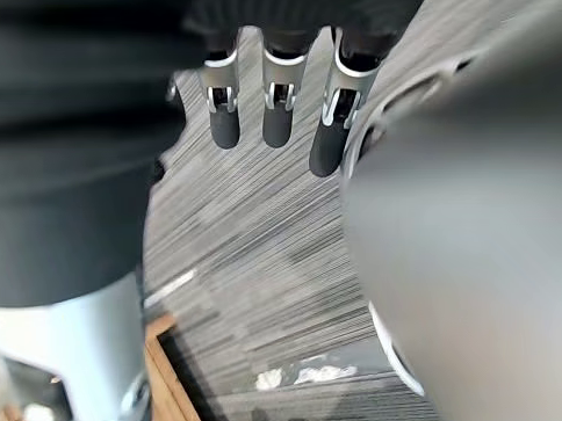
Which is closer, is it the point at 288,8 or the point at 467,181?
the point at 288,8

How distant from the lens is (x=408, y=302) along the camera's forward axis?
4.24 inches

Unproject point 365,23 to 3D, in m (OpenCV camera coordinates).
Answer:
(0.018, -0.040, 0.080)

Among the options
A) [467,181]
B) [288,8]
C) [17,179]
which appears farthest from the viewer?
[467,181]

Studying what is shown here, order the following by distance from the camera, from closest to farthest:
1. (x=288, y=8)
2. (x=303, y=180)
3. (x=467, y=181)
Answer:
(x=288, y=8) → (x=467, y=181) → (x=303, y=180)

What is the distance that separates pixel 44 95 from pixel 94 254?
0.03 m

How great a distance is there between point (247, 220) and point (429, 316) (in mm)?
689

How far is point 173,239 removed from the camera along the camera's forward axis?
887mm

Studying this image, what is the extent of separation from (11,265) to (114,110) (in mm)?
31

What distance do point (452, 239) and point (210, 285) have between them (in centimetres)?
80.7

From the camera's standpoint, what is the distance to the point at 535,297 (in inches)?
3.09

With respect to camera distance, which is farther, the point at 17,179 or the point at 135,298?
the point at 135,298

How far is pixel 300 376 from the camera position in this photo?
0.77 metres

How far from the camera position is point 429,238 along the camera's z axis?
102 mm

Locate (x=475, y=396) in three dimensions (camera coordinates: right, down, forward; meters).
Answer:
(0.050, 0.048, 0.091)

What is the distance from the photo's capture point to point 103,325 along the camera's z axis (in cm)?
6.5

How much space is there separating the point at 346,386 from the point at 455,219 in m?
0.73

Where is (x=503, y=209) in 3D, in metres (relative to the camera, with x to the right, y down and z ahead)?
(0.052, 0.000, 0.086)

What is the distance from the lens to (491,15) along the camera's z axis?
0.56m

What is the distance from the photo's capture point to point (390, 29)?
0.275ft

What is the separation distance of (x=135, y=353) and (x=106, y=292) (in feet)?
0.06

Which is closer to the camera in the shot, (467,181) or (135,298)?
(135,298)

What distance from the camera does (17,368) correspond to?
6.3 centimetres
